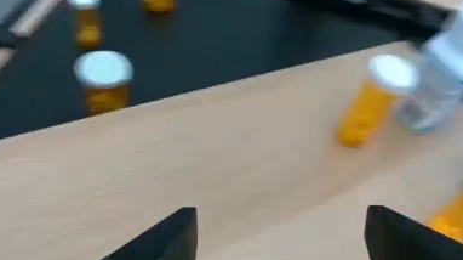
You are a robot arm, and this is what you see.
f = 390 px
If this photo were printed as a transparency, would the small round white bottle cap at (102, 67) appear on the left or right when viewed face-down?
(A) left
(B) right
=> B
Which side edge of the image is the small round white bottle cap at (102, 67) close to, left or right?
(A) left
(B) right
=> A
For the small orange bottle at (393, 78) to come early in a sideways sweep across the picture, which side should the sweep start on, left or right?
(A) right
(B) left
=> A
Would the camera flash's light be stronger by the time it reached the small round white bottle cap at (102, 67) than at the small orange bottle at (393, 78)?
(A) yes
(B) no
=> B
